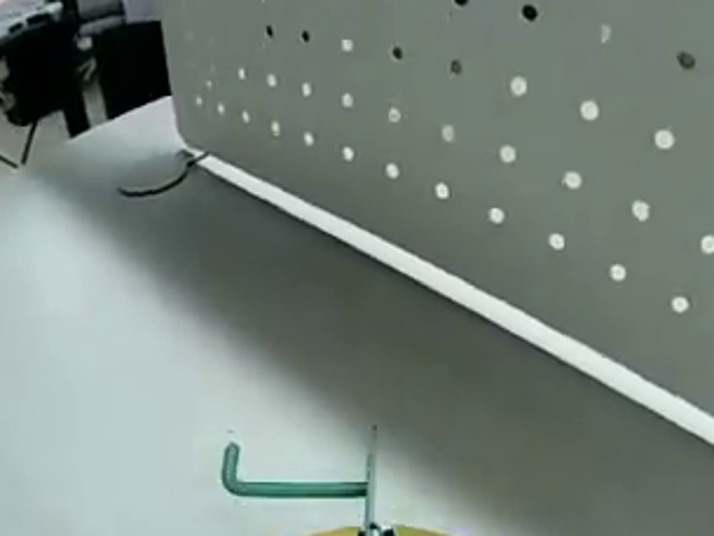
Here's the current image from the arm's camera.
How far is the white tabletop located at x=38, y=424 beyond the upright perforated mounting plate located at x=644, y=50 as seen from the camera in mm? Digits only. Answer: 49
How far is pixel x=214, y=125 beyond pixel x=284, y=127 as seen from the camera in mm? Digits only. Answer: 45
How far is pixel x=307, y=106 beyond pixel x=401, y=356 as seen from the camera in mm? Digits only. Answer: 31
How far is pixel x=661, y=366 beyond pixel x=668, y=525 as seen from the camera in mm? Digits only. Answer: 31
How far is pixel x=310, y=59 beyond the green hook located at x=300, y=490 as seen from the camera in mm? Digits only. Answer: 60
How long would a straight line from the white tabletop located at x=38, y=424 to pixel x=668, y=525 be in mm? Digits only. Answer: 245
